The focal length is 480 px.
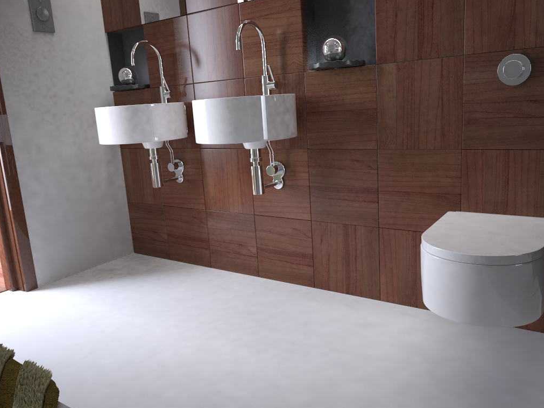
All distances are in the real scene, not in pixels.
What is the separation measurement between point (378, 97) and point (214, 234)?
111cm

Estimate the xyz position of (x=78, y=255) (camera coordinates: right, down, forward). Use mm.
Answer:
(-1049, 282, 2593)

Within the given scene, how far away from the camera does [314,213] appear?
2.09 m

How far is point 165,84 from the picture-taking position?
2.34 metres

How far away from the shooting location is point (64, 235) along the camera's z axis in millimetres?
2516

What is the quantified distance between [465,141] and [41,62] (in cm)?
199

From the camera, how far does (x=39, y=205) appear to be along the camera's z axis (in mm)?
2394

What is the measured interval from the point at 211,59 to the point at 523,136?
1.38 metres

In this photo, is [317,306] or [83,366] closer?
[83,366]

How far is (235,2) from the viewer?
2093mm

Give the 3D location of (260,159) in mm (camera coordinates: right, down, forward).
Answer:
(-49, -185, 1991)

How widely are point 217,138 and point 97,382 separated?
925 millimetres

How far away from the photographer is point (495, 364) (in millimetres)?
1483

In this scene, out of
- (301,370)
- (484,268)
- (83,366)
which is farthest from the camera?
(83,366)

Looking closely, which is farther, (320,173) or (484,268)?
(320,173)

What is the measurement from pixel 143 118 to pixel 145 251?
1001 mm

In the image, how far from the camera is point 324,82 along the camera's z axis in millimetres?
1931

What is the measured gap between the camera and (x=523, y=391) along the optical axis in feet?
4.41

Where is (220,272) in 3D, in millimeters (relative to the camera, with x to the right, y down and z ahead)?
(-267, 352, 2469)

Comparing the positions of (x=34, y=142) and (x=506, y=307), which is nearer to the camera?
(x=506, y=307)

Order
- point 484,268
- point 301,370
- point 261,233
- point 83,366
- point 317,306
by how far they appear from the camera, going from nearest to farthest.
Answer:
point 484,268, point 301,370, point 83,366, point 317,306, point 261,233

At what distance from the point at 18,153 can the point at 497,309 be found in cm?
215

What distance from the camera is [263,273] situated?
233 centimetres
